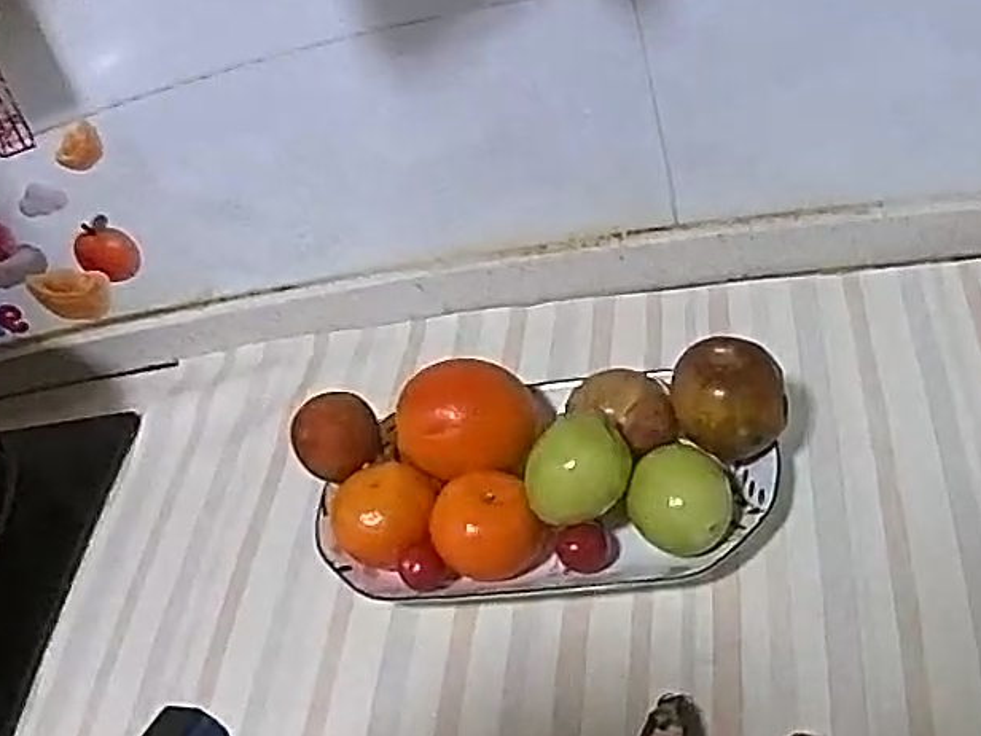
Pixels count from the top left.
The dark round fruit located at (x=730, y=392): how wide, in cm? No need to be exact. 6 centimeters
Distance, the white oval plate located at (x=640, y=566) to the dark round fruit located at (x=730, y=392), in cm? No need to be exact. 11 centimeters
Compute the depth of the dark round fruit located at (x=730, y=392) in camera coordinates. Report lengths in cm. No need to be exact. 52 centimeters
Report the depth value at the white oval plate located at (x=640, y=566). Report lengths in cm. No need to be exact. 53 centimeters
